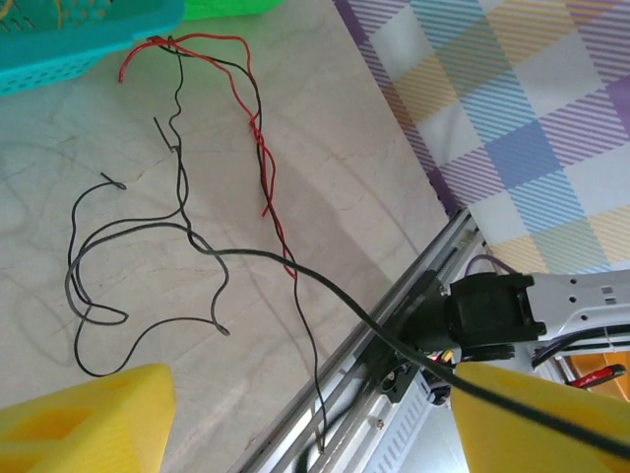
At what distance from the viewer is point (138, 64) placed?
0.35 m

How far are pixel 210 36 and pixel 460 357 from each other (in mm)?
441

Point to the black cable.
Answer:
(150, 227)

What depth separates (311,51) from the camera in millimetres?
532

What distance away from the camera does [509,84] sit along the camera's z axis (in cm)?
59.1

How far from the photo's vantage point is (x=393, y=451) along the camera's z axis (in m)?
0.41

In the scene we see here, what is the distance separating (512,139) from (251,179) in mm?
459

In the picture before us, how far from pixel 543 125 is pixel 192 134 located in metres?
0.53

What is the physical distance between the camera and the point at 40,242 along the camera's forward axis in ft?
0.85

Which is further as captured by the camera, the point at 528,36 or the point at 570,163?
the point at 570,163

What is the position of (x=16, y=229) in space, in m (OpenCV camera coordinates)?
(-0.193, -0.006, 0.251)

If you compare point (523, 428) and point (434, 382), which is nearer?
point (523, 428)

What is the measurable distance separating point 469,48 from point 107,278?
1.989 feet

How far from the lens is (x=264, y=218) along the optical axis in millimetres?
391

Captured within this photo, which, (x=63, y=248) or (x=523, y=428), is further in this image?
(x=63, y=248)

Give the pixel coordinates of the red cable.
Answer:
(257, 138)

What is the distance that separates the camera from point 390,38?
2.173ft

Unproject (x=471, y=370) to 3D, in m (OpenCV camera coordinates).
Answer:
(0.036, 0.029, 0.085)

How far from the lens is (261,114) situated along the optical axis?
43.2cm
